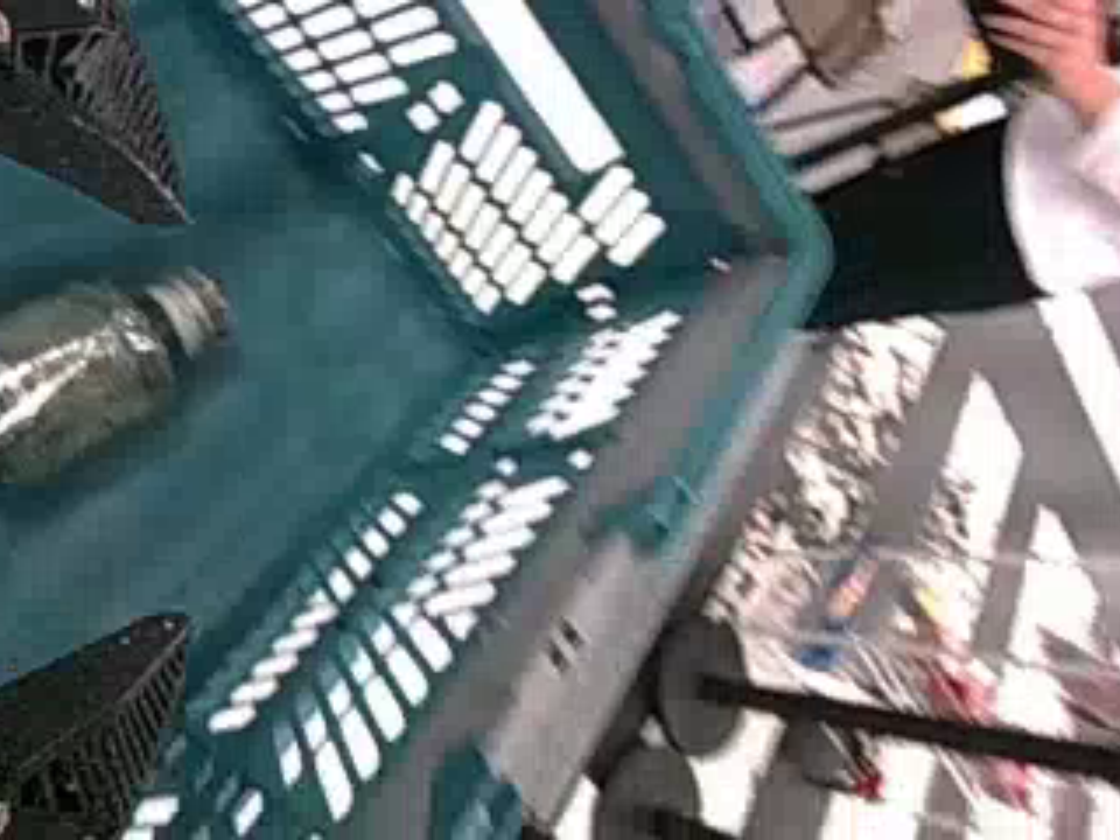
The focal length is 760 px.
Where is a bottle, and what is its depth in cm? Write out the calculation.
Location: (61, 386)
Edges: (39, 299), (111, 431)
Apparent span = √((111 − 39)² + (431 − 299)²) = 150 px
True span ≈ 6.2 cm
Depth = focal length × true span / apparent span = 760 × 6.2 / 150 = 31.4 cm
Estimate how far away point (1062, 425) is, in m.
3.49
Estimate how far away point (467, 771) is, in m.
0.21
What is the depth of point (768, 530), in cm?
208.3
